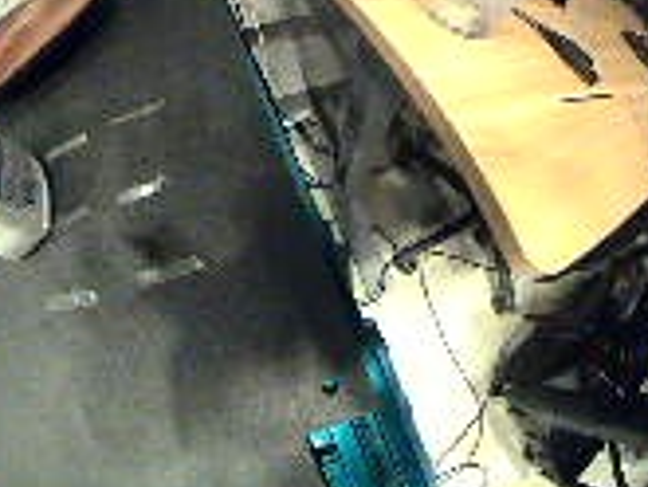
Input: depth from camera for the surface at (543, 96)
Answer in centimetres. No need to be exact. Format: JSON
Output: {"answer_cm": 26}
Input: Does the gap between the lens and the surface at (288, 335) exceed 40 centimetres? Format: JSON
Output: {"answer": false}
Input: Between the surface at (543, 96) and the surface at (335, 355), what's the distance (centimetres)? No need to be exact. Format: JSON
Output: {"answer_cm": 34}
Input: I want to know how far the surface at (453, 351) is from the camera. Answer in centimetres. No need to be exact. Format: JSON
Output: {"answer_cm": 95}
